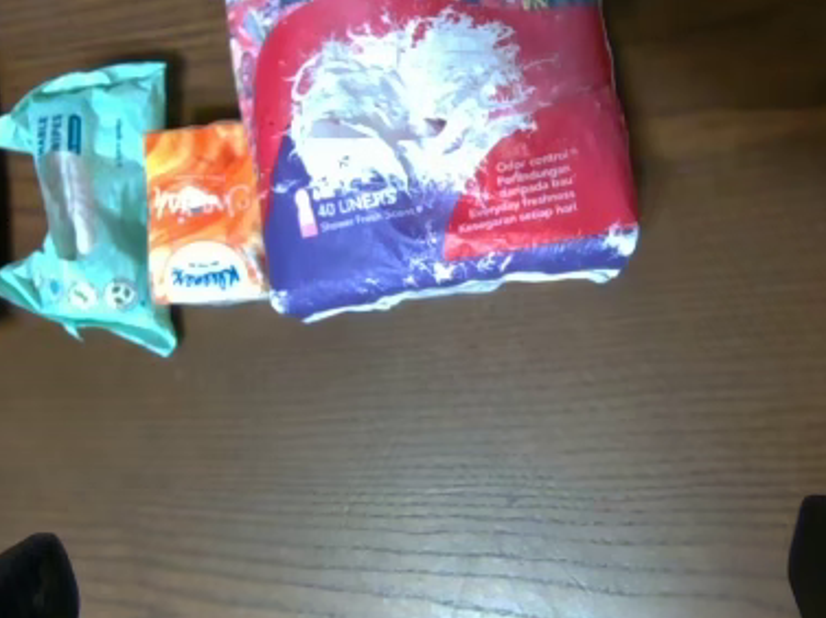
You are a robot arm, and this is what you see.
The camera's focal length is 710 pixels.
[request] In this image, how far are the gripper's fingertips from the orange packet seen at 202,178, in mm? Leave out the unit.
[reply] 228
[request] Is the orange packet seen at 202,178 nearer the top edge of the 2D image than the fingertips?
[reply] yes
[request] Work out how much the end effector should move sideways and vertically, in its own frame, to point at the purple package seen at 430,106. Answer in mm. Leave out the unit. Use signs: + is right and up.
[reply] 5, 38
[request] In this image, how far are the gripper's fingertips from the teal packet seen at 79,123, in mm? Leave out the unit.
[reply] 269
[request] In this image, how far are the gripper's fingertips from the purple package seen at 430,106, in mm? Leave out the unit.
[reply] 172
